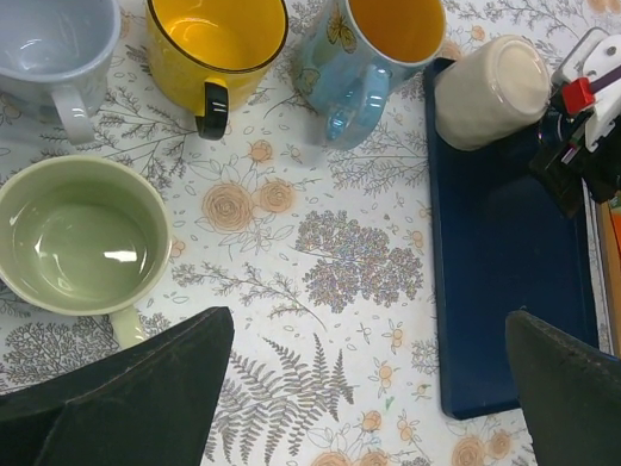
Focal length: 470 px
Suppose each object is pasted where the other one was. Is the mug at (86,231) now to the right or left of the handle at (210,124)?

Right

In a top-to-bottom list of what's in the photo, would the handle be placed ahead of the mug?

Yes

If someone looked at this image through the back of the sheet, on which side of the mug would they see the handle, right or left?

Left

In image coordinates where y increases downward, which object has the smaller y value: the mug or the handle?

The handle

